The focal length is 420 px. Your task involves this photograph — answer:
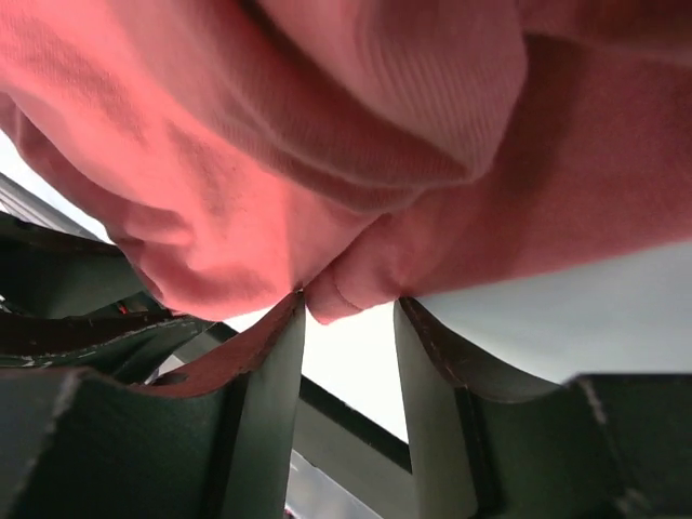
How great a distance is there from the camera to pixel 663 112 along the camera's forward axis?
0.081 metres

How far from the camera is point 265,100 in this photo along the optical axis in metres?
0.105

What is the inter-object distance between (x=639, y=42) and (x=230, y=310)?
0.555ft

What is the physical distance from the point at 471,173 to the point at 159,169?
13.7 centimetres

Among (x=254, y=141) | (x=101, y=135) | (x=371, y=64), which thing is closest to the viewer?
(x=371, y=64)

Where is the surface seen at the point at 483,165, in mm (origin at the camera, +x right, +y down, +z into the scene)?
(32, -23, 102)

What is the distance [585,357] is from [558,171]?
0.212 ft

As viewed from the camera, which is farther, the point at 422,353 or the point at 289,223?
the point at 289,223

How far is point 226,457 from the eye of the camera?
0.065 meters

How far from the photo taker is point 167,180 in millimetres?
183

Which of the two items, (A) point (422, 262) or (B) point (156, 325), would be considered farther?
(B) point (156, 325)

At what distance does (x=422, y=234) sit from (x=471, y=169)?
2.9 cm

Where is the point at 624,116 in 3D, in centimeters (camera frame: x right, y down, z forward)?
(5.6, -3.0, 8.5)

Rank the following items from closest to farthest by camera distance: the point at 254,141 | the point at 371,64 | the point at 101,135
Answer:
the point at 371,64 < the point at 254,141 < the point at 101,135

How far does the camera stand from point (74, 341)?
15.1cm

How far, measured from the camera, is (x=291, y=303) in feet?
0.445

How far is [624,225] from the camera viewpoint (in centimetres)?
9.6

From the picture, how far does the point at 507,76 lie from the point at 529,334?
8.6cm

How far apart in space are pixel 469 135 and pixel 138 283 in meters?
0.202

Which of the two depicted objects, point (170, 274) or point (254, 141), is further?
point (170, 274)

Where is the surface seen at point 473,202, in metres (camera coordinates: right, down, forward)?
(0.033, -0.016, 0.116)

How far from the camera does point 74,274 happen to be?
7.91 inches

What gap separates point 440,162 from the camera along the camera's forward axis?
0.101 metres
